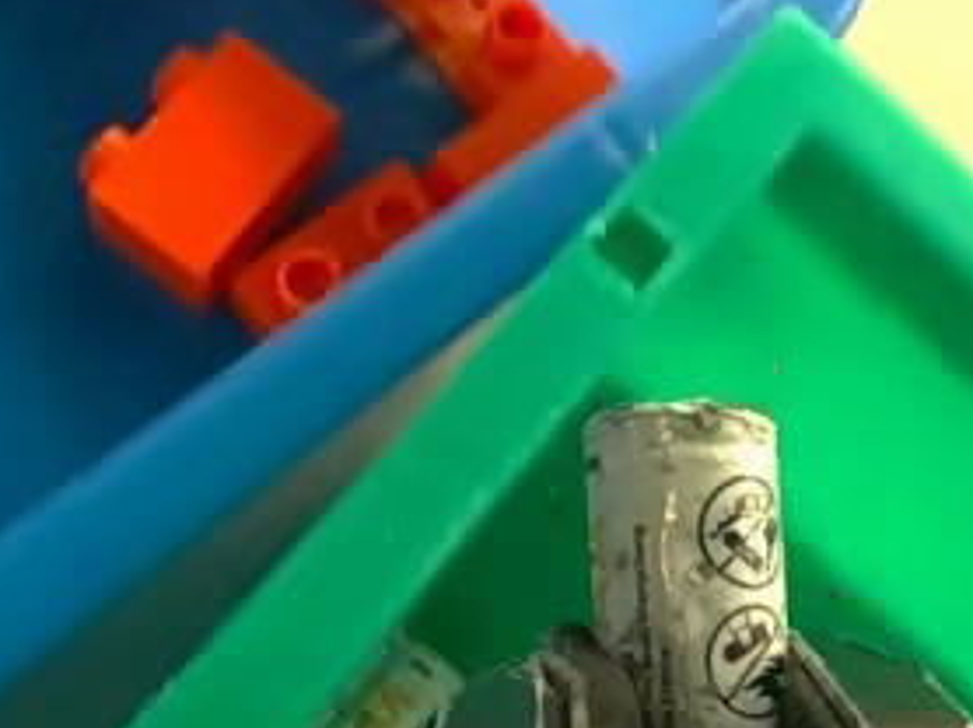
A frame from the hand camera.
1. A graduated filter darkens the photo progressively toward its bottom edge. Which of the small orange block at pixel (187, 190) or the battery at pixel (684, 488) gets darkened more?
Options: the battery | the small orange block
the battery
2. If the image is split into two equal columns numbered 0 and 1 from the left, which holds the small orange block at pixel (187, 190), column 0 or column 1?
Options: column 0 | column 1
column 0
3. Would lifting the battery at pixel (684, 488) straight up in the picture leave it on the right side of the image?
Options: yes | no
yes
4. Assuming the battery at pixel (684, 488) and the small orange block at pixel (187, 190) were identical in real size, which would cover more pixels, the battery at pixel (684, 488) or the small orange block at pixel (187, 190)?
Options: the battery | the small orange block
the battery
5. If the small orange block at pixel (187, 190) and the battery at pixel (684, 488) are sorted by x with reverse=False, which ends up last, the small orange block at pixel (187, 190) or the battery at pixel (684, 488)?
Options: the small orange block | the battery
the battery
